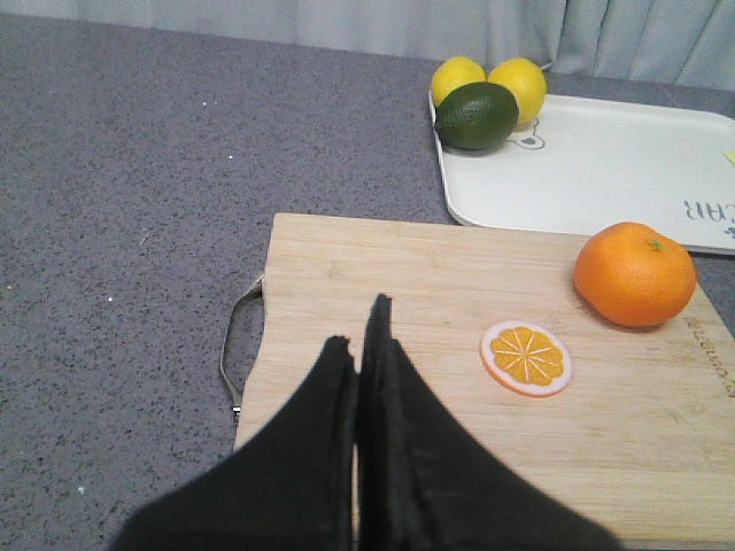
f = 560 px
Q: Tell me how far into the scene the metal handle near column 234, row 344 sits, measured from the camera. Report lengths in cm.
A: 36.0 centimetres
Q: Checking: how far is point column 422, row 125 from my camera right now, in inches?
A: 24.1 inches
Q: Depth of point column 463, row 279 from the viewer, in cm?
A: 41.2 centimetres
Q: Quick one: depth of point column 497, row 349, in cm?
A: 36.1 centimetres
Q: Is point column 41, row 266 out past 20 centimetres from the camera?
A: yes
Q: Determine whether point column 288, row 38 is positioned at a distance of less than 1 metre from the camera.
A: yes
